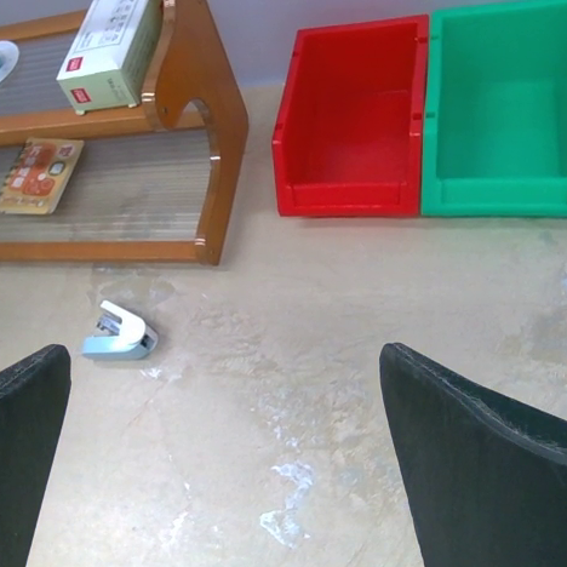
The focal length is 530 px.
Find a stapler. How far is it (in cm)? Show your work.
Position in the image: (127, 342)
Endpoints: (113, 359), (133, 313)
Span in the image = sqrt((133 - 113)^2 + (359 - 313)^2) = 50 px
True span ≈ 4.4 cm
Depth = focal length * true span / span in the image = 530 * 4.4 / 50 = 46.6 cm
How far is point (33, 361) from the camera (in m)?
0.126
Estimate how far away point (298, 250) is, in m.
0.483
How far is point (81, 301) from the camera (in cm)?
53.3
